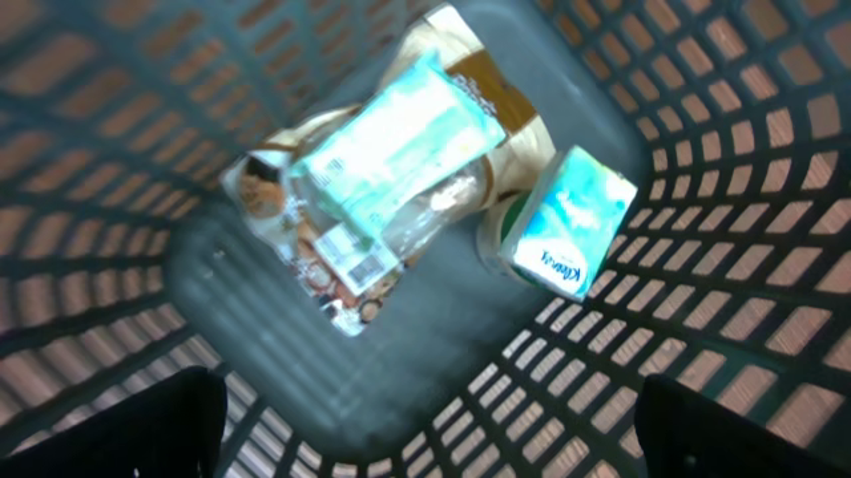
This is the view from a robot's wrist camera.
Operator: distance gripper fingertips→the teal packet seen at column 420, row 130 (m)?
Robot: About 0.217 m straight-line.
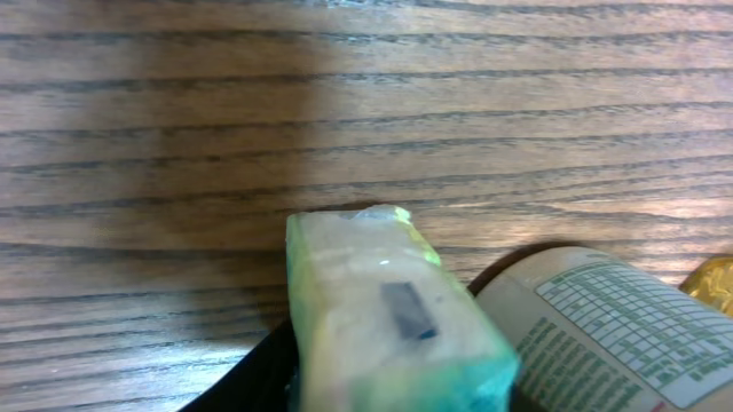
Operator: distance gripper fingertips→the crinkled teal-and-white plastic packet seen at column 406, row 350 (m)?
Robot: About 0.036 m straight-line.
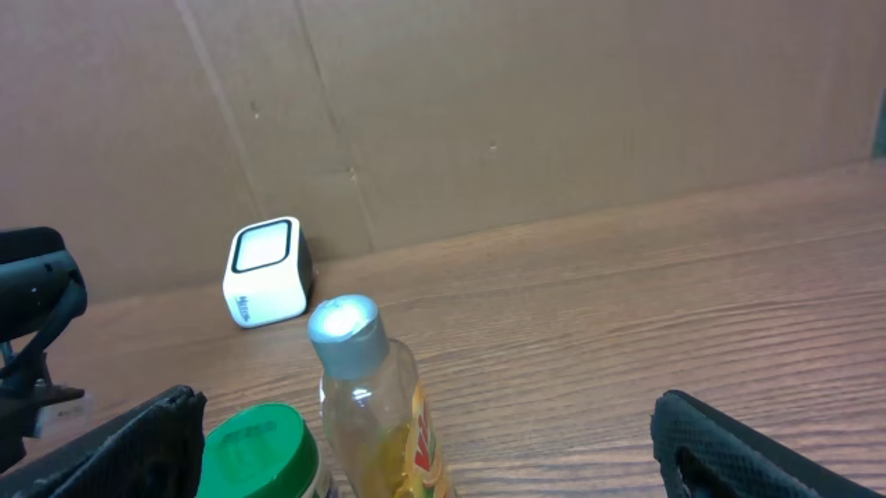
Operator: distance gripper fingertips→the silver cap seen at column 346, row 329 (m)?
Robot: About 0.096 m straight-line.
